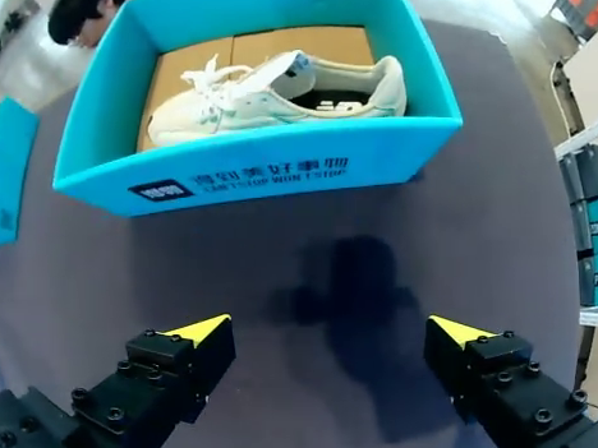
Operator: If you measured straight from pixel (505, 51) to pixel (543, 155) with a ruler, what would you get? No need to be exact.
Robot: 9 in.
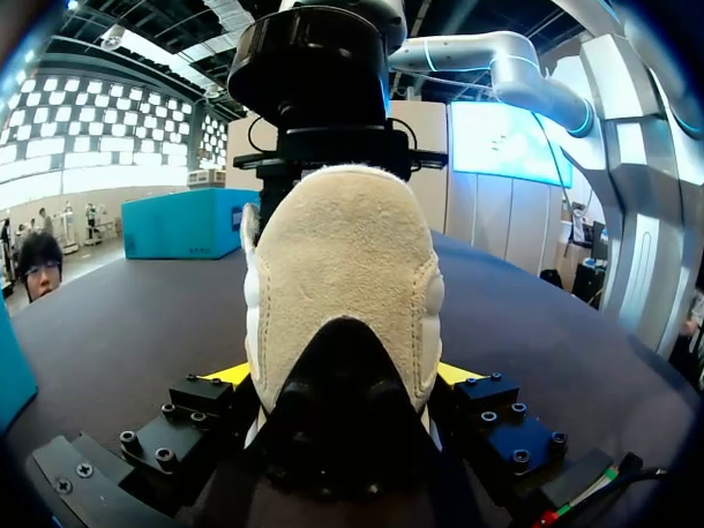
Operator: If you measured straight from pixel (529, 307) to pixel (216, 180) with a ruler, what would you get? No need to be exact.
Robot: 181 in.
